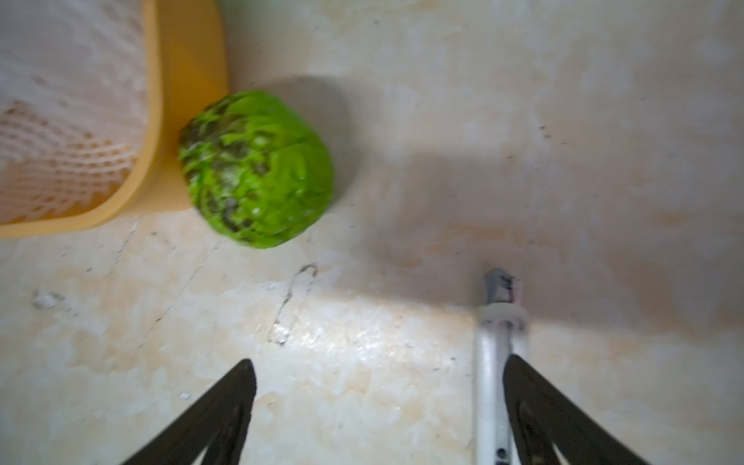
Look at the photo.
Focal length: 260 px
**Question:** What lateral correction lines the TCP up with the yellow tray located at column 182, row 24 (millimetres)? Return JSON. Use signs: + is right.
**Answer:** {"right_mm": -92}

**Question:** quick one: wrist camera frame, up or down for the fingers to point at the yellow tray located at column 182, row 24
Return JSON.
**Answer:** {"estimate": "up"}

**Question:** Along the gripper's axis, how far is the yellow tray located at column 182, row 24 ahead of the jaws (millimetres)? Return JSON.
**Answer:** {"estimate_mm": 86}

